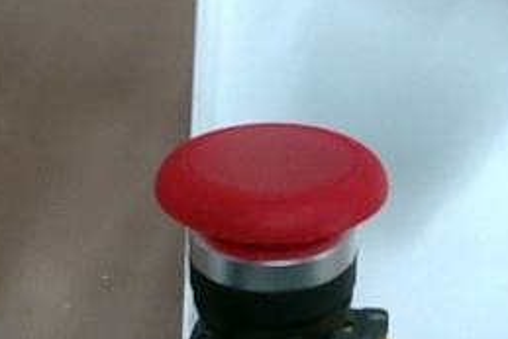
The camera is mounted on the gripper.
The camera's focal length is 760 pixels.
Q1. will need to grip the red button, how wide is it
A1. 0.039 meters.

Q2. I want to know how far the red button is from the camera.
A2. 0.126 meters.

